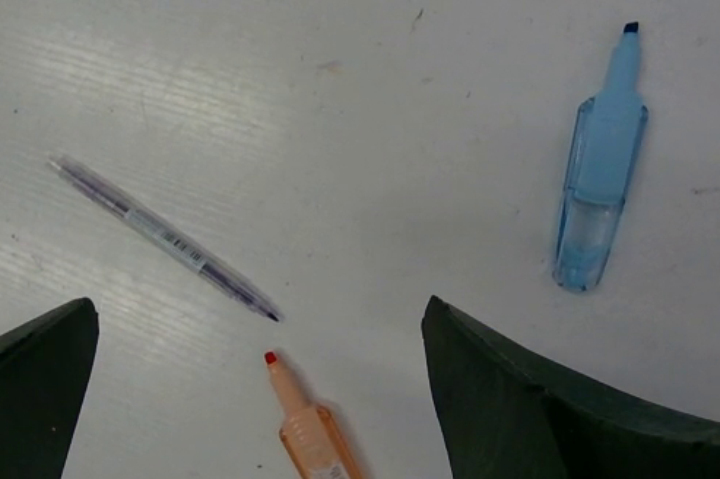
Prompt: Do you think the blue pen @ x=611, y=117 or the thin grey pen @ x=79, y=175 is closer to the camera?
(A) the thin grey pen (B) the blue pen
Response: (B) the blue pen

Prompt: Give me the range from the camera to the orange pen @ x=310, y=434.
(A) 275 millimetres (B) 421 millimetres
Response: (A) 275 millimetres

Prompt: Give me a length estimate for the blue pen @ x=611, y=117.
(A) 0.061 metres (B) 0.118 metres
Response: (B) 0.118 metres

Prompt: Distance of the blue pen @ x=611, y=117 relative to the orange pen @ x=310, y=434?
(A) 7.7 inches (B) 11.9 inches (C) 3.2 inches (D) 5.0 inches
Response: (A) 7.7 inches

